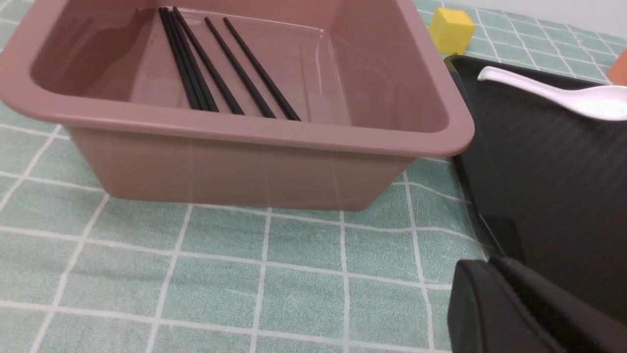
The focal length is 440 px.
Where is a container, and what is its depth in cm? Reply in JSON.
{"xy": [245, 129], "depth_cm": 19.0}
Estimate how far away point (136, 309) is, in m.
0.212
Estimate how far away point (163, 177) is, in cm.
23.1
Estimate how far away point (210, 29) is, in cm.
40.2
